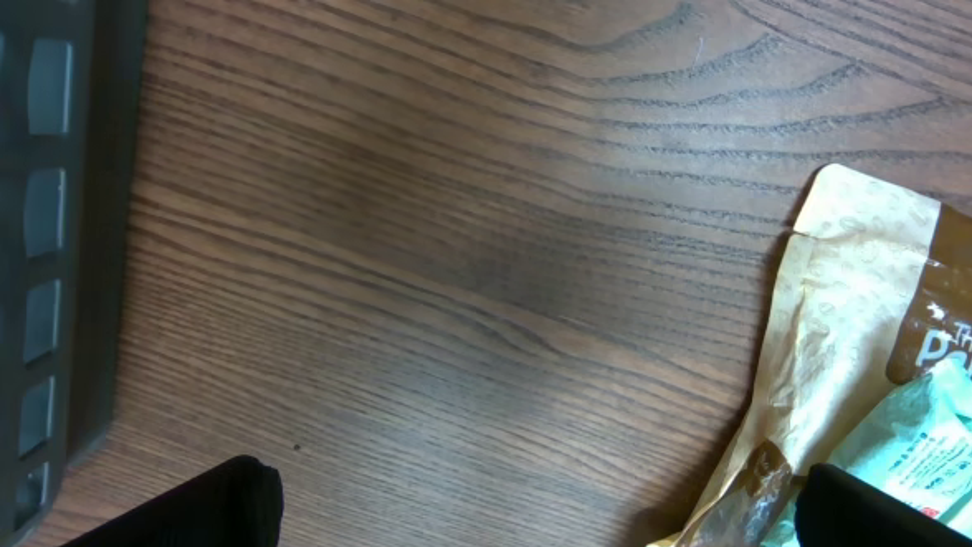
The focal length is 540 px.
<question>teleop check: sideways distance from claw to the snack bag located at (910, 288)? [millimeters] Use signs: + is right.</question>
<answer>+135</answer>
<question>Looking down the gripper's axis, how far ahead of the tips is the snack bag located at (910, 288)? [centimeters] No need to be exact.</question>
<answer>10</answer>
